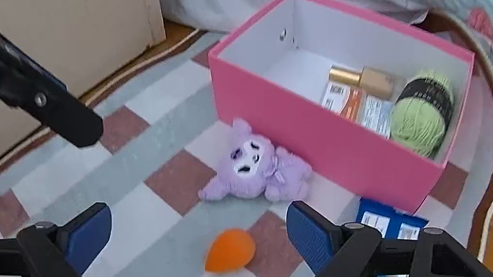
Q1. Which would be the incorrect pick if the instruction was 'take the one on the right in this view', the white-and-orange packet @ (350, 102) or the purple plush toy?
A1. The purple plush toy

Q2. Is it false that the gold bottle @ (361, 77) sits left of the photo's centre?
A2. Yes

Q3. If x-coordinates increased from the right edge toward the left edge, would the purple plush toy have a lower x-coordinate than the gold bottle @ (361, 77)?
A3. No

